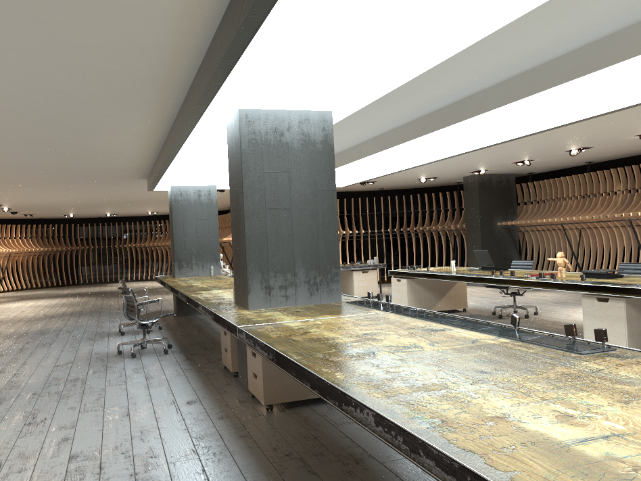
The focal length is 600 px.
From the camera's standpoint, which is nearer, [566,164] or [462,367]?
[462,367]

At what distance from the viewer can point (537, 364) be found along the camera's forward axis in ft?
8.47

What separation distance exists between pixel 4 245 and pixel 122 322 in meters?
13.5

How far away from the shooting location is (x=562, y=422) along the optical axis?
1.80 m

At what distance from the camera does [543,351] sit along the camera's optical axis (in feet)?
9.39

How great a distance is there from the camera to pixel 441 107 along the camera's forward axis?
22.2 feet

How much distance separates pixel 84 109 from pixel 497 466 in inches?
226

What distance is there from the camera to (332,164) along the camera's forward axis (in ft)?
18.4

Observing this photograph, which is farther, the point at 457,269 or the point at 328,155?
the point at 457,269

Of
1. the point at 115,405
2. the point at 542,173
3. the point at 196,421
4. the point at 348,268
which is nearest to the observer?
the point at 196,421

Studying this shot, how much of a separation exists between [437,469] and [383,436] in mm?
341

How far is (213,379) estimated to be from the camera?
19.7 feet

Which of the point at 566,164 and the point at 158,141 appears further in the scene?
the point at 566,164

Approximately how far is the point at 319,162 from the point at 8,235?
809 inches

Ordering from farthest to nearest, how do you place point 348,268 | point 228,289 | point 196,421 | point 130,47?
point 348,268, point 228,289, point 196,421, point 130,47

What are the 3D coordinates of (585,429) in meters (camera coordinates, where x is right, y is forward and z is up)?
(0.76, 1.72, -0.54)

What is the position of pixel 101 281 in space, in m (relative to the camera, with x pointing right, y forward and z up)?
(-9.85, 27.13, -1.83)

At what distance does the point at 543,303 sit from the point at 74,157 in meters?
8.29

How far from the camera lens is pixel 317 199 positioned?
5.55 meters

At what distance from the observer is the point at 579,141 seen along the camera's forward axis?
10.1m

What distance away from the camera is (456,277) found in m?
9.18

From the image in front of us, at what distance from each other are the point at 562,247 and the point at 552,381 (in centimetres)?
1249

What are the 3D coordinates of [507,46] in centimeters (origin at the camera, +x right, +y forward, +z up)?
(146, 465, 152)
